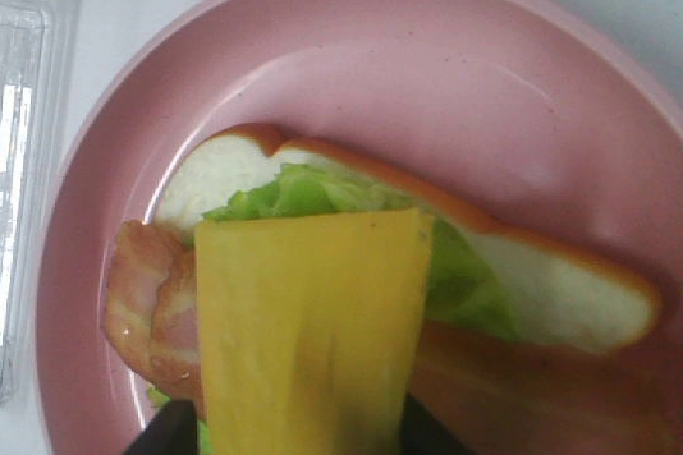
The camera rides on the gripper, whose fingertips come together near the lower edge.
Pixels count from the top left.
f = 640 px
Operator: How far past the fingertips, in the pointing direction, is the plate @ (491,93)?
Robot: 5.4 centimetres
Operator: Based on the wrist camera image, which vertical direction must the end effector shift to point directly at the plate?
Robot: Up
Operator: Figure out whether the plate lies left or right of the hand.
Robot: Right
